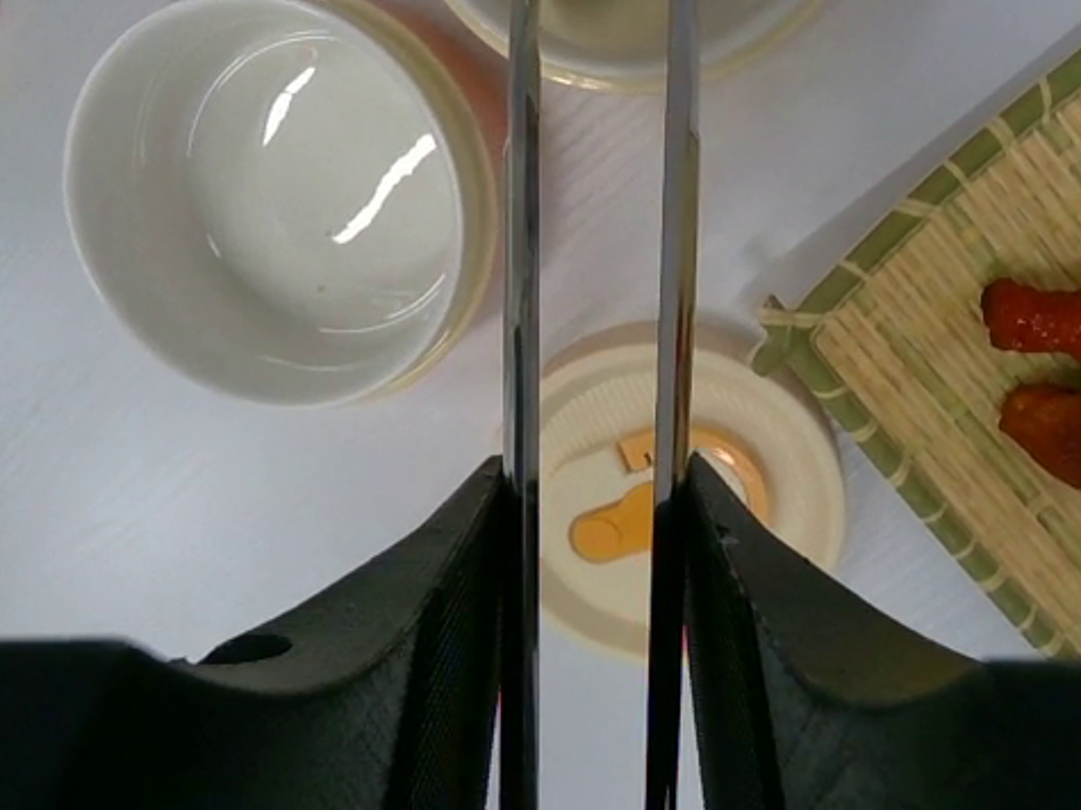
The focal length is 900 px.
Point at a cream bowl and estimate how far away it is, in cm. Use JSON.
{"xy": [281, 178], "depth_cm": 26.8}
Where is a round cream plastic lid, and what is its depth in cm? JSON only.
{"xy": [765, 440], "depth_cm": 27.2}
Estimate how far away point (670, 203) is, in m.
0.26
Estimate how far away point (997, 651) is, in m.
0.30
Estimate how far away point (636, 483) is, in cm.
27.9
